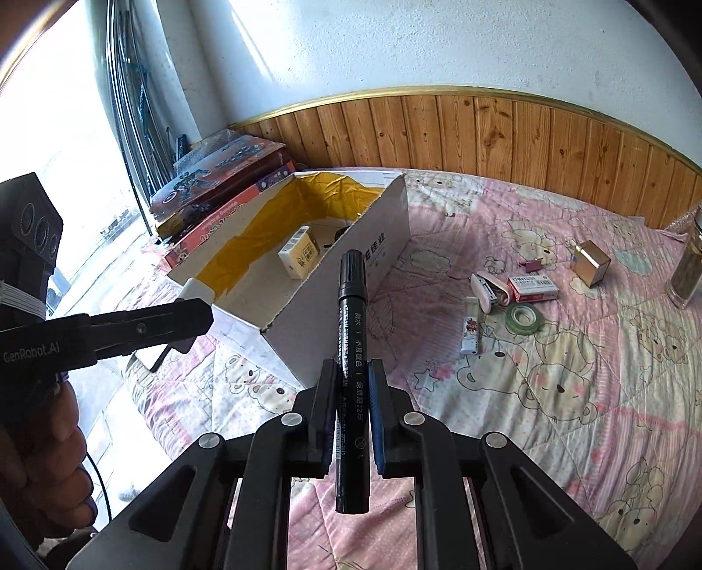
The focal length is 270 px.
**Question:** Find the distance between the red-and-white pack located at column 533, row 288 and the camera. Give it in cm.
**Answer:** ~28.7 cm

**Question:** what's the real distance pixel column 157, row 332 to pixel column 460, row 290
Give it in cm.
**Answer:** ~33.9 cm

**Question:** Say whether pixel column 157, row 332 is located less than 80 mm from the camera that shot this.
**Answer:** no

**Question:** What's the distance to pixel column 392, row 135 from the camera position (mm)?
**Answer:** ~616 mm

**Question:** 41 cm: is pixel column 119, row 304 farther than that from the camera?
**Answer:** yes

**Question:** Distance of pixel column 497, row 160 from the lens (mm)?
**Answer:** ~515 mm

